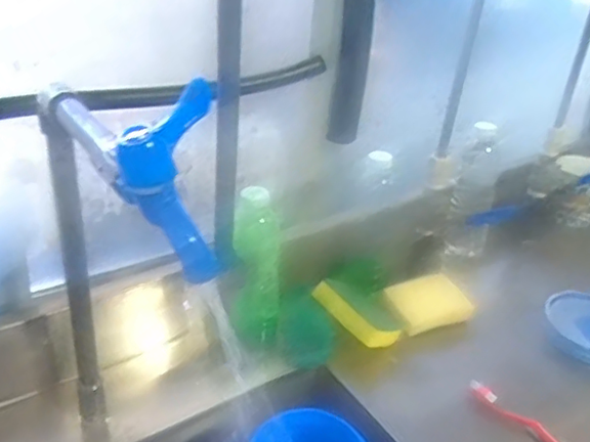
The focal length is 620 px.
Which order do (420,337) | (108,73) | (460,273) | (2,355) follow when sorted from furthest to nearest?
1. (460,273)
2. (420,337)
3. (108,73)
4. (2,355)

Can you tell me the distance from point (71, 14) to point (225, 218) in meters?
0.273

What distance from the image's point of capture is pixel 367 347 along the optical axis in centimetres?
73.4

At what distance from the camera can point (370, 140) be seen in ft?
3.064

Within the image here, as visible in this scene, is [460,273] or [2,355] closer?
[2,355]

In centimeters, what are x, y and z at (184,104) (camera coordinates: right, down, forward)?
(-6.0, -6.3, 33.5)

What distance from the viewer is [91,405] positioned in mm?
638

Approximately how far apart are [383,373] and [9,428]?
0.418 metres

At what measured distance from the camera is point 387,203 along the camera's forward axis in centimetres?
80.6

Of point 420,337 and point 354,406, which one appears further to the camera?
point 420,337

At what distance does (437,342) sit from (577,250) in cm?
42.3

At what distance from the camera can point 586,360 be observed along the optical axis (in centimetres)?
75.3

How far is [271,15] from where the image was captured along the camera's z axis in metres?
0.788

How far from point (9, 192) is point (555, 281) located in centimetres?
84.7

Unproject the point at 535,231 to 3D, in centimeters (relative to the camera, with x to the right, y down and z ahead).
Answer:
(40.2, 1.8, 103.2)

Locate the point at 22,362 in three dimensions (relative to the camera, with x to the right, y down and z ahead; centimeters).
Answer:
(-28.2, 14.7, 63.5)

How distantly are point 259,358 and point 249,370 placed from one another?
19mm

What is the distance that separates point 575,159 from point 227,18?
731 mm

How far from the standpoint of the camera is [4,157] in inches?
22.95

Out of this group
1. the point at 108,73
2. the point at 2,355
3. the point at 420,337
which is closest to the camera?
the point at 2,355

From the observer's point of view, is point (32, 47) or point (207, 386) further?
point (207, 386)

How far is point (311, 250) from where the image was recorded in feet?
2.759

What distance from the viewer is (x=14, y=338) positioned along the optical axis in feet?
2.034
